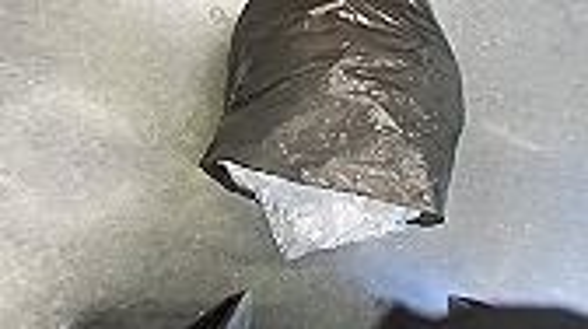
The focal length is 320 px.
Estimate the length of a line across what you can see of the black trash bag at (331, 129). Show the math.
Actual span ~ 22.8 cm
Opposite edges: (222, 129), (460, 129)
Span in pixels = 460 - 222 = 238 px
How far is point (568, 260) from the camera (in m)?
0.896
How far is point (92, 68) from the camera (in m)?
0.387
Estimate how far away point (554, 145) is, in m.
0.801
